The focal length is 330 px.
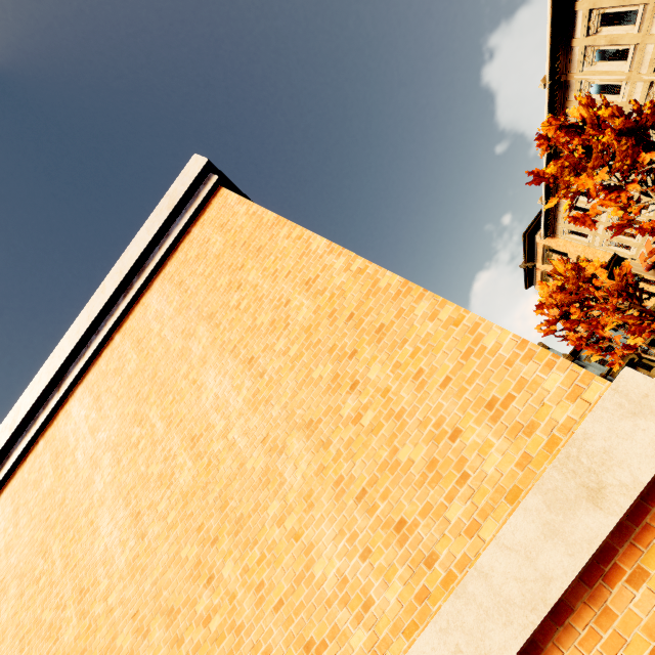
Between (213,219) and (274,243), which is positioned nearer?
(274,243)

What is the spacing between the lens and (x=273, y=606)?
2.74 m

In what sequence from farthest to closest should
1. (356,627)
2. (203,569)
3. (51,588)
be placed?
1. (51,588)
2. (203,569)
3. (356,627)

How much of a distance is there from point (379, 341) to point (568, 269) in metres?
25.0

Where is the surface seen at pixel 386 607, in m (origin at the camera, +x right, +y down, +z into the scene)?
(0.42, 2.00, 2.34)

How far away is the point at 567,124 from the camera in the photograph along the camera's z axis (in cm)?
1366

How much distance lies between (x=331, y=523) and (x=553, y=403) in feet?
6.40

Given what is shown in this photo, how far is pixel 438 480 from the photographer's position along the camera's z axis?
2451mm

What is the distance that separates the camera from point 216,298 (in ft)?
15.3

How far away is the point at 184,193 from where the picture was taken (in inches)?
229

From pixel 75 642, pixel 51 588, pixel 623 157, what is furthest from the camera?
pixel 623 157

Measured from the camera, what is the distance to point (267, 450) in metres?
3.31

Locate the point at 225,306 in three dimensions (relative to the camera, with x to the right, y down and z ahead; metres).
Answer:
(-1.39, -0.29, 4.48)

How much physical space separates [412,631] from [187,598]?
2238 millimetres

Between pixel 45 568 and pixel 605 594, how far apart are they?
6.27 meters

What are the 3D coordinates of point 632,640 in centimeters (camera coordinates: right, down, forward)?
(162, 165, 173)

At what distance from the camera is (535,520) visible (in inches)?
79.4

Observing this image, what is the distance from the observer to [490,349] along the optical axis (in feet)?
8.49

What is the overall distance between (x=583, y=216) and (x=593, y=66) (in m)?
9.17

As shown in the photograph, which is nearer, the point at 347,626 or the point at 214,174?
the point at 347,626

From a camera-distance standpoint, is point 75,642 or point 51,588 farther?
point 51,588

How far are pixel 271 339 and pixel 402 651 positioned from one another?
2.86 m

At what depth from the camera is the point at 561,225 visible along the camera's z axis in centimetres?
2786
